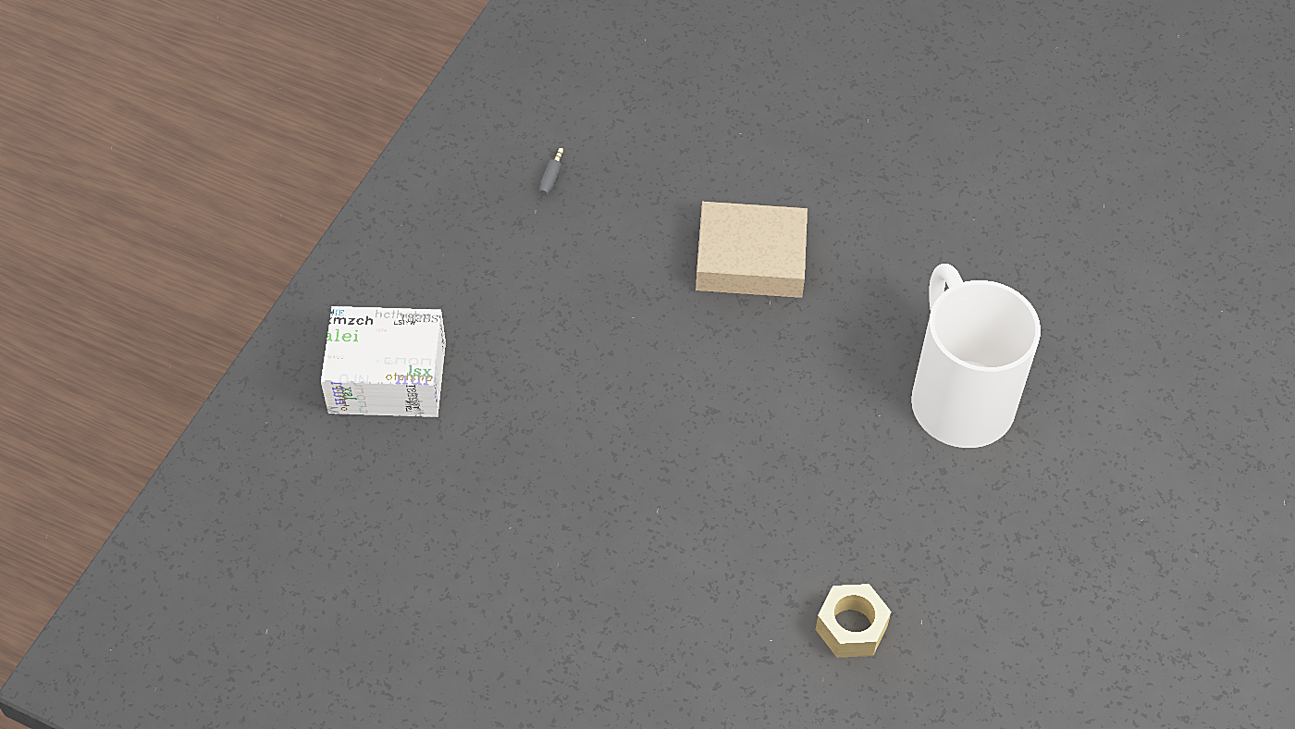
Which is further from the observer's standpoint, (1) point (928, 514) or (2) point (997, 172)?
(2) point (997, 172)

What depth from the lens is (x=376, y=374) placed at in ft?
4.092

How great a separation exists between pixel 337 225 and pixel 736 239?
11.00 inches

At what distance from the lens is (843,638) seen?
3.840ft

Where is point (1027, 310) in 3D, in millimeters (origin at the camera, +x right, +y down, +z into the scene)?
(238, -34, 1221)

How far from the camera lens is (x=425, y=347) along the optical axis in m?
1.259

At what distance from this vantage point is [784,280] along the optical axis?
4.319ft

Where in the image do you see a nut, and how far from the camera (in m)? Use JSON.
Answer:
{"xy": [858, 602], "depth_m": 1.194}

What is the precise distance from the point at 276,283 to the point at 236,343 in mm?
92

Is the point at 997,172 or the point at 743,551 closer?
the point at 743,551

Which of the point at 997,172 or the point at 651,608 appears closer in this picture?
the point at 651,608

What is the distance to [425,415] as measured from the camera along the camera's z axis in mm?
1275

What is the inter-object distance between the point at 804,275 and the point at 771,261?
24 mm

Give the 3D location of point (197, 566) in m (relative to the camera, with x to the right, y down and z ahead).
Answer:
(-0.280, 0.126, 1.215)

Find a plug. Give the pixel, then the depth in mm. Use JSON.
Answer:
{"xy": [550, 174], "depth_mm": 1377}

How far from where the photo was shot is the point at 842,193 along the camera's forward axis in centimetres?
138.2

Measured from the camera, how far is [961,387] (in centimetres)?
121.2

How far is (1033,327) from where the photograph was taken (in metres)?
1.215

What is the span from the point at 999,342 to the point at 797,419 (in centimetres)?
14.0
